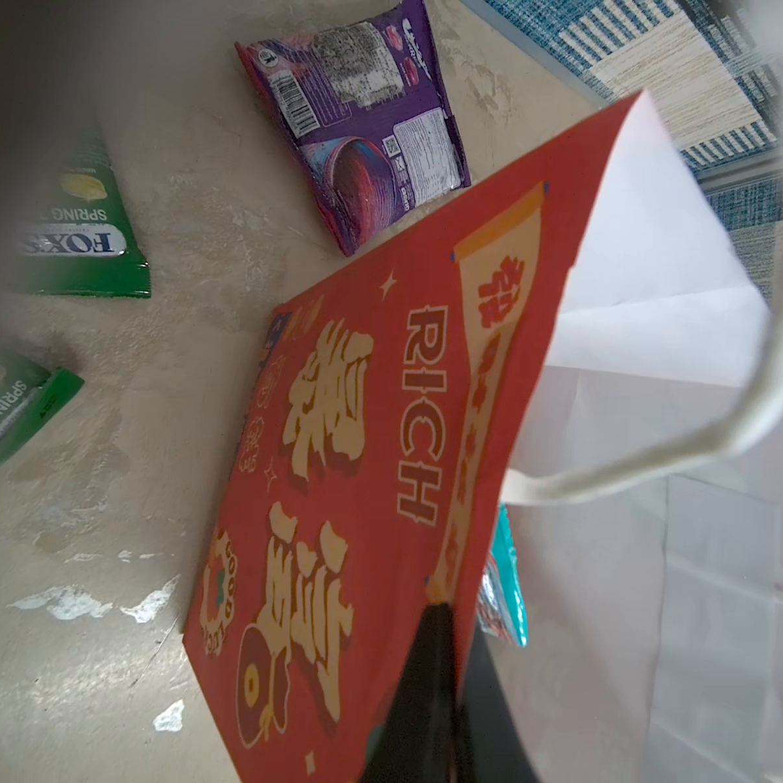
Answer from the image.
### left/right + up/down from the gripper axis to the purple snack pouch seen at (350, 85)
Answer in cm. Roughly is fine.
It's 6 centimetres left and 12 centimetres up.

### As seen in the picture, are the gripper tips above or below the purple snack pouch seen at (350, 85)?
The gripper tips appear below the purple snack pouch seen at (350, 85) in the picture.

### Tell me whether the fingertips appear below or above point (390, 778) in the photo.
The fingertips appear above point (390, 778) in the photo.

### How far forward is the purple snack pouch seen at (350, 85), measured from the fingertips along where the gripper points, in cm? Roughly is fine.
I'd say 30 centimetres.

